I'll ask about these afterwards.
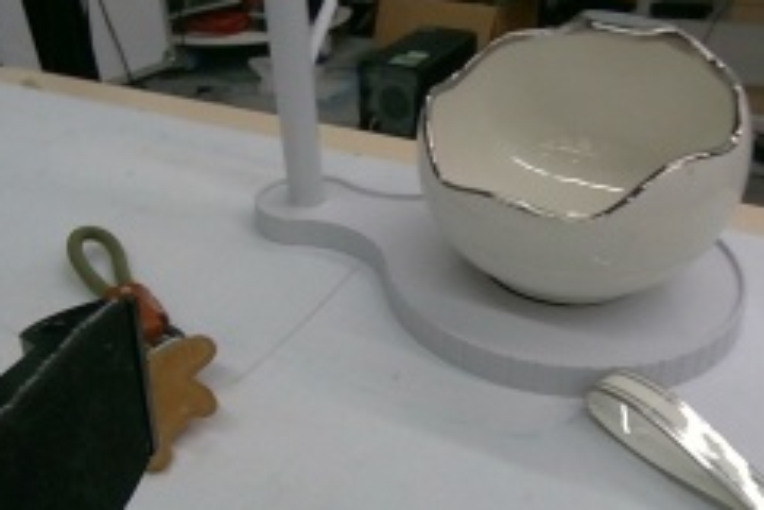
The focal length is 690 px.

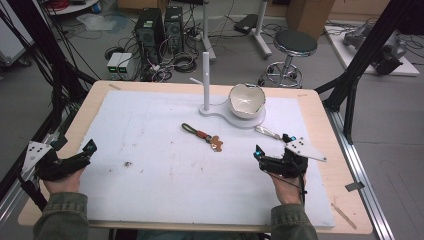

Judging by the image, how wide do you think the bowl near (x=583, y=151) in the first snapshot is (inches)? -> Around 4.9 inches across.
